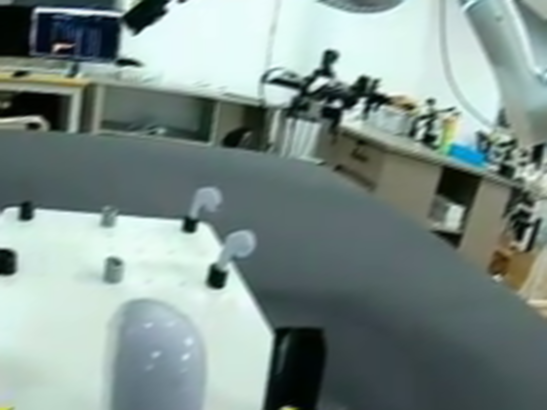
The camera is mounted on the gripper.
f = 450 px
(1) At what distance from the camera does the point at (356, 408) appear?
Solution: The camera depth at the point at (356, 408) is 0.194 m.
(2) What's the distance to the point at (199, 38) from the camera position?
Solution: In camera coordinates, the point at (199, 38) has a depth of 2.774 m.
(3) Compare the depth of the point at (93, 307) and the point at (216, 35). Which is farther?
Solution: Seen from the camera, of the point at (93, 307) and the point at (216, 35) the further one is the point at (216, 35).
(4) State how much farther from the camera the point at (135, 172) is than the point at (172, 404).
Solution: The extra depth of the point at (135, 172) over the point at (172, 404) is 0.383 m.
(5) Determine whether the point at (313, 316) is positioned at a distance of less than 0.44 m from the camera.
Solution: yes
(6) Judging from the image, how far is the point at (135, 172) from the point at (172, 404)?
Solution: A straight line from the point at (135, 172) to the point at (172, 404) would be 0.413 m long.
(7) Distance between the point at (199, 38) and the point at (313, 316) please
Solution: The Euclidean distance from the point at (199, 38) to the point at (313, 316) measures 2.802 m.
